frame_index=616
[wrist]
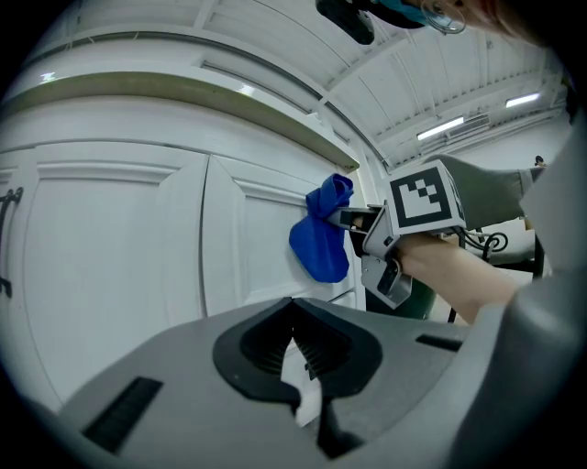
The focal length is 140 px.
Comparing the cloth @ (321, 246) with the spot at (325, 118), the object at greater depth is the spot at (325, 118).
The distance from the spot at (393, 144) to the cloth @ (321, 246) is 3721mm.
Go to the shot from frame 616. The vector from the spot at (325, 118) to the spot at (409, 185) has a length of 2154mm.
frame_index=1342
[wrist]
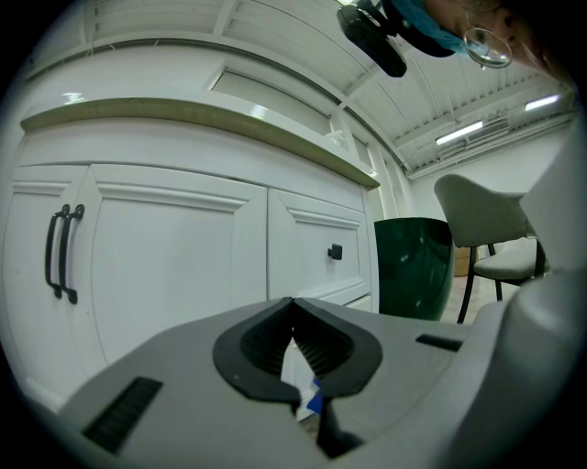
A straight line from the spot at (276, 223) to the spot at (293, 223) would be 31mm long.
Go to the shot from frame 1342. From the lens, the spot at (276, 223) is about 212mm away.
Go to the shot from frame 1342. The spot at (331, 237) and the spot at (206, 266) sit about 230mm from each other.
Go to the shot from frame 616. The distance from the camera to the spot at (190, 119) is 134mm.
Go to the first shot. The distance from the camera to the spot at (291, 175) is 226mm.
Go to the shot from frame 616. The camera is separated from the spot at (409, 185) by 107mm.
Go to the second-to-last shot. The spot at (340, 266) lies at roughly 219mm from the camera.
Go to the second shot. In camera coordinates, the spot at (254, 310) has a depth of 83mm.
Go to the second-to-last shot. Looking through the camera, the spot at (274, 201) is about 199mm away.
